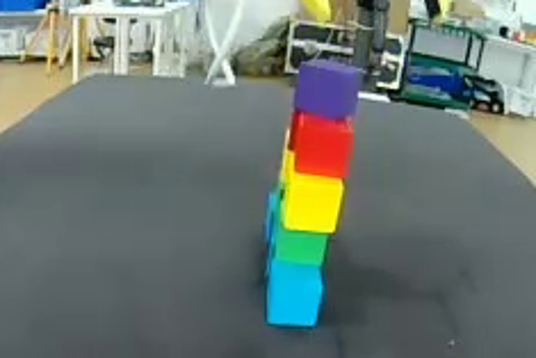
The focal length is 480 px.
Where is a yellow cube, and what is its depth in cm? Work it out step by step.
Position in the image: (313, 197)
Opposite edges: (283, 198), (339, 209)
Span in pixels = sqrt((339 - 283)^2 + (209 - 198)^2) = 57 px
Physical span: about 3.3 cm
Depth = focal length * physical span / span in pixels = 480 * 3.3 / 57 = 27.8 cm
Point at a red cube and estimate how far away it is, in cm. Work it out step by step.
Position in the image: (320, 140)
Opposite edges: (293, 144), (352, 144)
Span in pixels = 352 - 293 = 59 px
Physical span: about 3.4 cm
Depth = focal length * physical span / span in pixels = 480 * 3.4 / 59 = 27.7 cm
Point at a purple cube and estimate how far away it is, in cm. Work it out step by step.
Position in the image: (329, 83)
Opposite edges: (298, 82), (356, 96)
Span in pixels = sqrt((356 - 298)^2 + (96 - 82)^2) = 60 px
Physical span: about 3.4 cm
Depth = focal length * physical span / span in pixels = 480 * 3.4 / 60 = 27.2 cm
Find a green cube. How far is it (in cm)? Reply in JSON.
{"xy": [299, 247], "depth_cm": 28.8}
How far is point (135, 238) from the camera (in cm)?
35.9
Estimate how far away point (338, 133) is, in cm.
26.8
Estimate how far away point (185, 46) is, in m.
3.712
